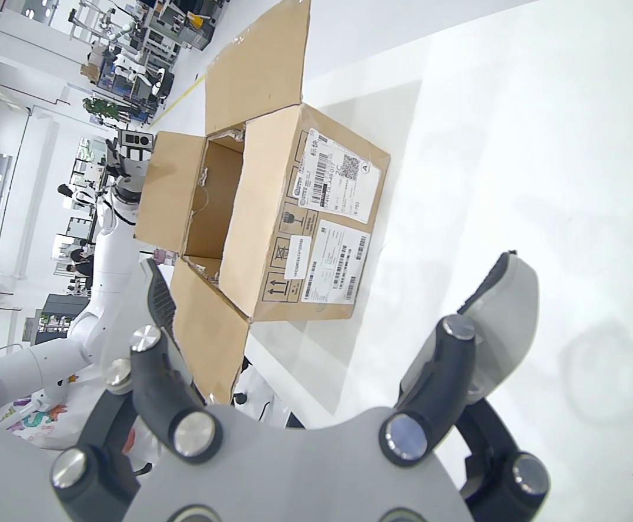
**Question:** Tell me the distance between the camera and pixel <144, 34>. Measure in cm. Just the number.
**Answer:** 430.7

**Question:** how far behind pixel <430, 143>, depth-wise, is pixel <211, 4>, in cm? Just the number.
**Answer:** 325.0

**Question:** Find the depth of pixel <220, 139>. Measure in cm. Just the number.
**Answer:** 47.3

**Question:** Which has the larger distance to the camera, pixel <106, 307> or pixel <400, 7>?
**Answer:** pixel <400, 7>

**Question:** Please tell me the depth of pixel <586, 452> as seen from the camera. Measure in cm. Just the number.
**Answer:** 20.6

**Question:** Roughly how far is pixel <211, 4> from pixel <106, 307> in the actual scene, in cm? Just the number.
**Answer:** 492.9

**Question:** What's the as-the-crow-flies distance from pixel <400, 7> to pixel <144, 34>, in cm? Just the number.
**Answer:** 533.5

